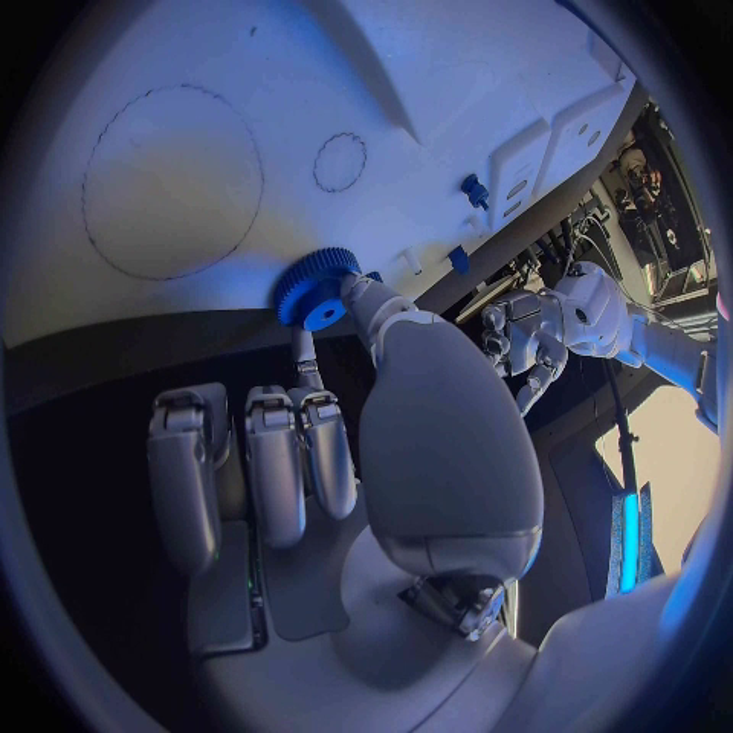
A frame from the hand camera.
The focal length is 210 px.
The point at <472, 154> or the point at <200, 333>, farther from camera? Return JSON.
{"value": "point at <200, 333>"}
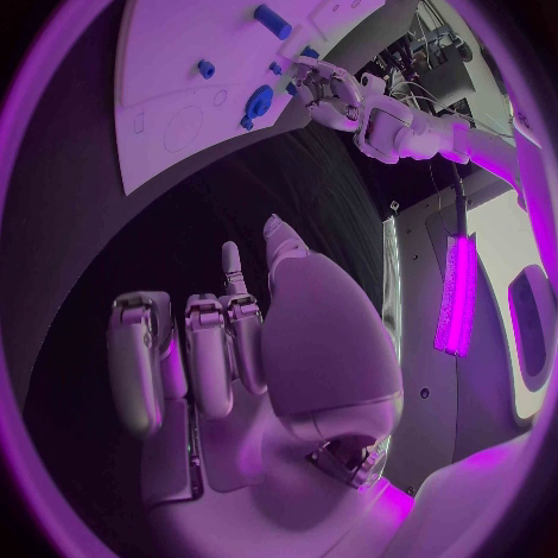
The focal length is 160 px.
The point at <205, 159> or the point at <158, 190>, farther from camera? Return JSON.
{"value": "point at <205, 159>"}
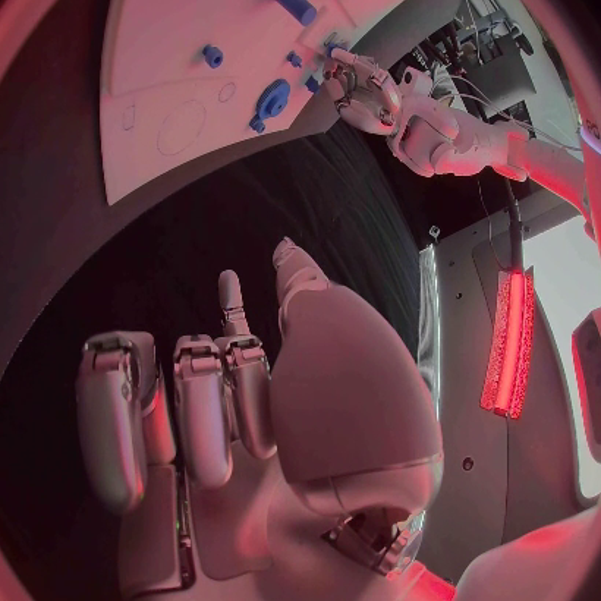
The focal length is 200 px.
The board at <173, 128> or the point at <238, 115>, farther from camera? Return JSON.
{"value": "point at <238, 115>"}
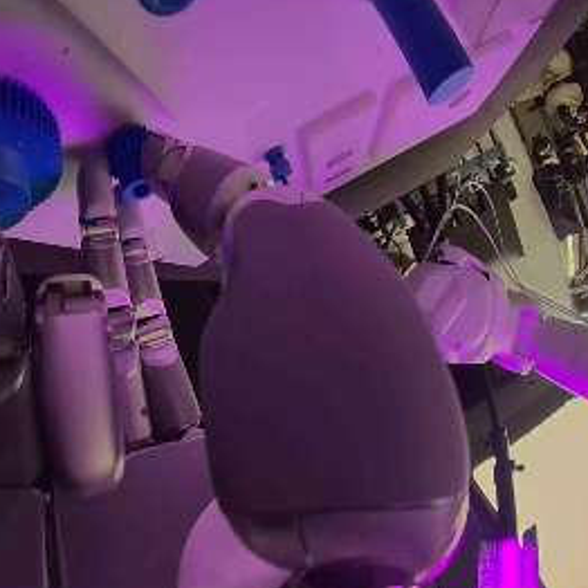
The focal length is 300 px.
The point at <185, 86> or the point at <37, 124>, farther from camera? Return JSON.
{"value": "point at <185, 86>"}
